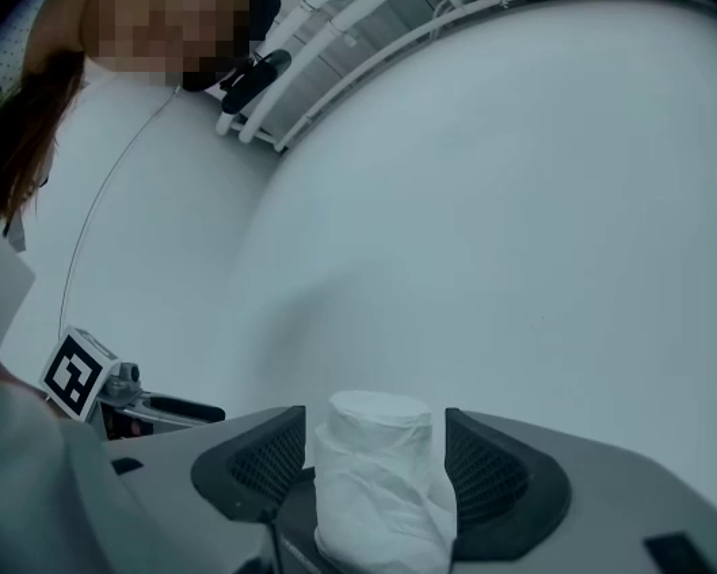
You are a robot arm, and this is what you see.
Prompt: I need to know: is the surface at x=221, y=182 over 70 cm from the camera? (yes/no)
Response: yes

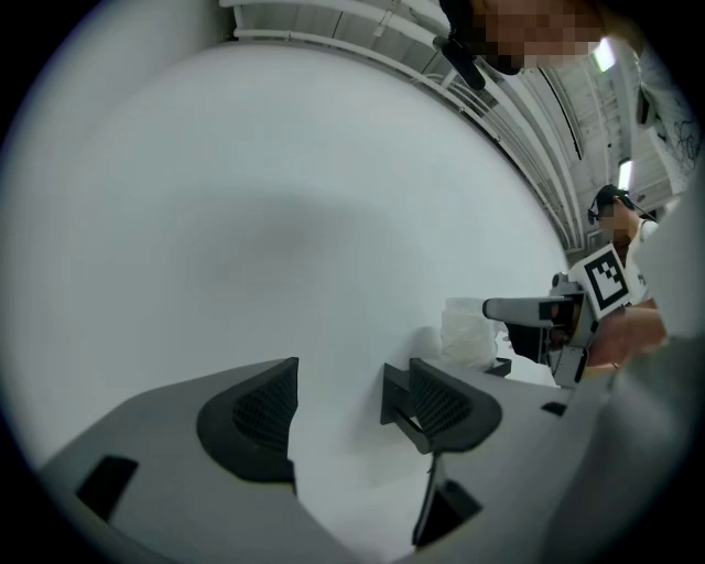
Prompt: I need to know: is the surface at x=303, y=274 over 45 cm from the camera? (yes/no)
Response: no

